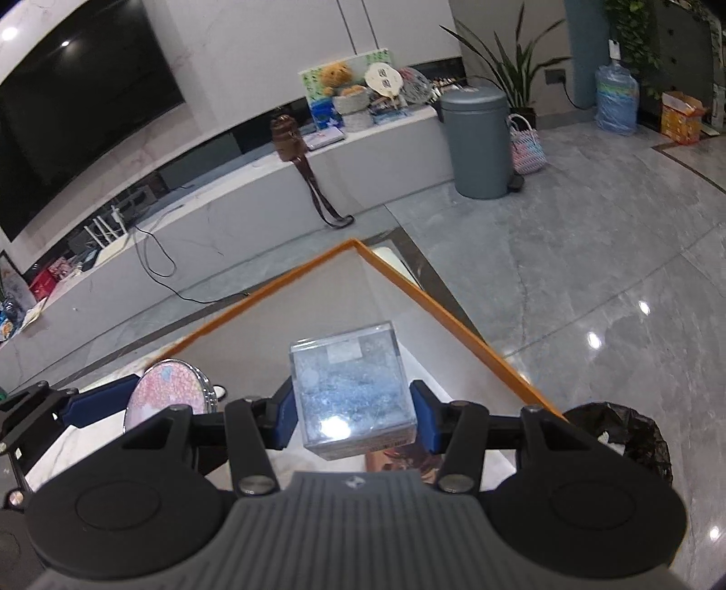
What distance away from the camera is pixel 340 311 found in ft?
0.992

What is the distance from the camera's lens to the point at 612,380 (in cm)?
57.2

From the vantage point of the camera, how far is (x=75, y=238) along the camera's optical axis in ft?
3.991

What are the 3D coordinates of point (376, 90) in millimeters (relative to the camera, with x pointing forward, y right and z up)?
(1128, 71, 839)

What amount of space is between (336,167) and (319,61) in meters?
0.478

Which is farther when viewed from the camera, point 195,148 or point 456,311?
point 195,148

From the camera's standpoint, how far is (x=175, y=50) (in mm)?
886

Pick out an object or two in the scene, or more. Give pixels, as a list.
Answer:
- clear plastic cube [352, 393]

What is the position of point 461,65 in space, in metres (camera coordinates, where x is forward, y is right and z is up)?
(1.201, 0.467, 1.087)

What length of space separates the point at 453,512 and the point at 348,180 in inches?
49.81

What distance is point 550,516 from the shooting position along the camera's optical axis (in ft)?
0.152

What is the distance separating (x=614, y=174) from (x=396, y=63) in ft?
3.419

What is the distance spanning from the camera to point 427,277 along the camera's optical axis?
0.958 meters

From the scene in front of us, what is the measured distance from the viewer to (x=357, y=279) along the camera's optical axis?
29.3 cm

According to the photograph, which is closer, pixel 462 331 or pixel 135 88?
pixel 462 331

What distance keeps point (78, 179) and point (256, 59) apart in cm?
95.1

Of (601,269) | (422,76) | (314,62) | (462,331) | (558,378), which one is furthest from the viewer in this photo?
(422,76)

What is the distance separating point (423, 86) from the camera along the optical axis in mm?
1185
